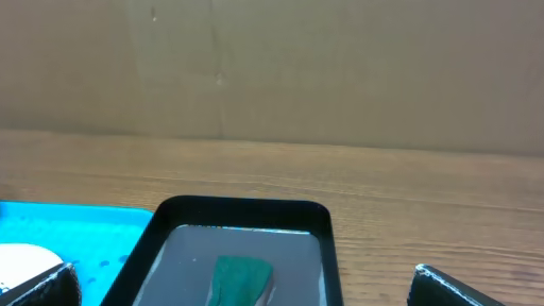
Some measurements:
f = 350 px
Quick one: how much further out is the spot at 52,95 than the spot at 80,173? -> 13.1 cm
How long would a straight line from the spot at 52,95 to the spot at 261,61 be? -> 43.2 cm
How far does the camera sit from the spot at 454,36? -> 52.5 cm
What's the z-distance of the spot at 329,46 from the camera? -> 55.0 cm
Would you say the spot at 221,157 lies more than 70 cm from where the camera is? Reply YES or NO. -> NO
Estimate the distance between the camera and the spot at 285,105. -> 60.6 cm
